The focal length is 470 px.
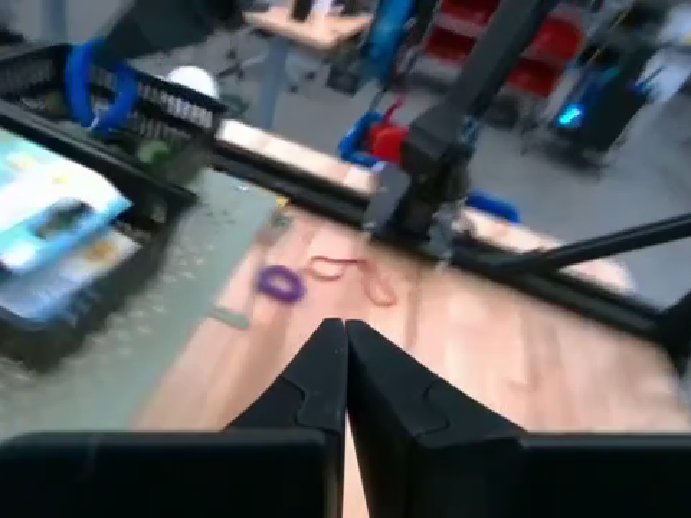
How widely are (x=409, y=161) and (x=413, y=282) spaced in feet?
0.491

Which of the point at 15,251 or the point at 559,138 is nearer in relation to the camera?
the point at 15,251

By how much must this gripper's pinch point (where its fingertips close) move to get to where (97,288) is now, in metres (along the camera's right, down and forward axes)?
(-0.104, -0.008, 0.076)

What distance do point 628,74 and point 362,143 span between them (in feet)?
8.248

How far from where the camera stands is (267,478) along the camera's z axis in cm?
3.5

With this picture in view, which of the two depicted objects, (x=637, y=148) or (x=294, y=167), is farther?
(x=637, y=148)

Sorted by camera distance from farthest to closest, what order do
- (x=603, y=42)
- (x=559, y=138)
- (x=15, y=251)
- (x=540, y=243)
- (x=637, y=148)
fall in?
(x=637, y=148) > (x=559, y=138) > (x=603, y=42) > (x=540, y=243) > (x=15, y=251)

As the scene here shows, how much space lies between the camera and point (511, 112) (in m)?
4.047

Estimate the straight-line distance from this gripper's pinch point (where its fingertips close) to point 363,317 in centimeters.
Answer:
40.5

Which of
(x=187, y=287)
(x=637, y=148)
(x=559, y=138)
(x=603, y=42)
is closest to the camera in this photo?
(x=187, y=287)

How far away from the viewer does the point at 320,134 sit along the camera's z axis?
8.946ft

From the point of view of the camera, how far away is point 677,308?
62.5cm

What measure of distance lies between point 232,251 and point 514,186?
3.124 metres

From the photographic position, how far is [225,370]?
15.90 inches

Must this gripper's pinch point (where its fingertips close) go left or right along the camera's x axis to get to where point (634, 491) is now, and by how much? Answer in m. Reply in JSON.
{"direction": "right", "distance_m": 0.022}

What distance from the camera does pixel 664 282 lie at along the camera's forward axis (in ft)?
8.676

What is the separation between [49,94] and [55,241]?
0.710 ft

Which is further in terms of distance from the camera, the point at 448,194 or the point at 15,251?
the point at 448,194

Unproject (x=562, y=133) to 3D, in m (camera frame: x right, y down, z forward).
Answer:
(1.720, -1.007, 3.885)

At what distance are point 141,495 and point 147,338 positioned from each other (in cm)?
20.9

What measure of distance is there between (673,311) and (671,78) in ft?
12.392

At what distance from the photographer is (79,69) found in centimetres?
31.7

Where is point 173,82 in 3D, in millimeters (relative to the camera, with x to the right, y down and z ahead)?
(-128, -132, 337)

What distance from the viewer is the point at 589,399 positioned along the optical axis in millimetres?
524

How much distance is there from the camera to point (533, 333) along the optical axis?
1.925ft

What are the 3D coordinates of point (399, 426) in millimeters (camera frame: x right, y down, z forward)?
(7, 23, 64)

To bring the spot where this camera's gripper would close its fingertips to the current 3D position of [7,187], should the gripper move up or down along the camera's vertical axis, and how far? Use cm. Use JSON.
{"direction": "up", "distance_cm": 5.2}
